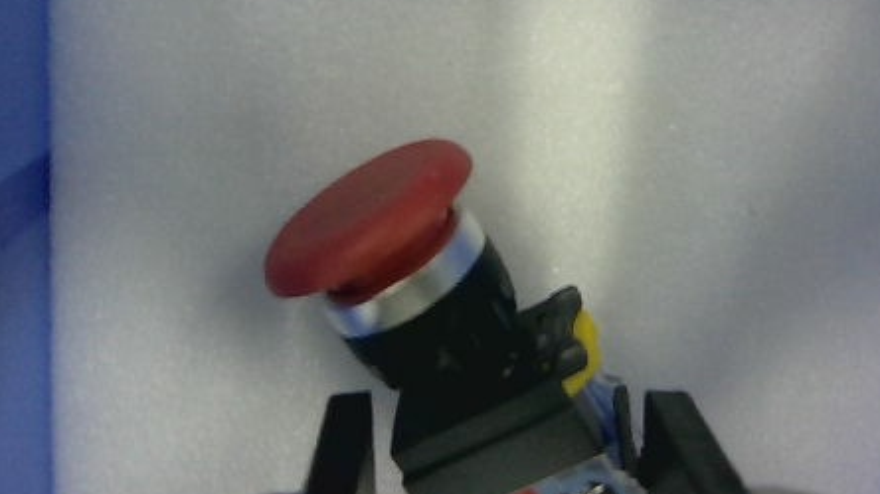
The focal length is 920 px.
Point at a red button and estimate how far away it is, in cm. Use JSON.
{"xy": [384, 220], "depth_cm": 14.4}
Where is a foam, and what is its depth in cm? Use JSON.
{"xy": [708, 113], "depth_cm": 17.1}
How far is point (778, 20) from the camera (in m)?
0.168
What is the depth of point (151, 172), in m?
0.170
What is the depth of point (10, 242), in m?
0.156
